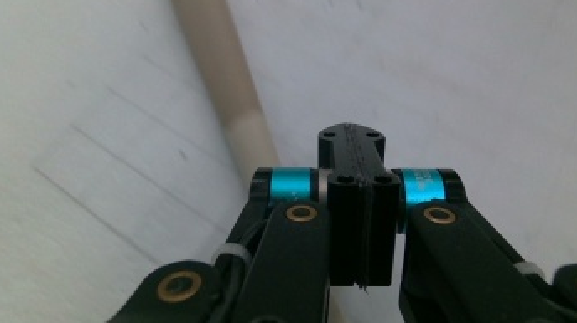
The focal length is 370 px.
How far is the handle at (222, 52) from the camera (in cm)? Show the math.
Physical size ≈ 2.0 cm
Edges: (196, 63), (240, 46)
Size in pixels = √((240 − 196)² + (63 − 46)²) = 47 px
Depth = focal length × physical size ÷ size in pixels = 370 × 2.0 ÷ 47 = 15.7 cm
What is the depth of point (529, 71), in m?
0.157
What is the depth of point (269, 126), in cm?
14.3
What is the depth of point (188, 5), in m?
0.163
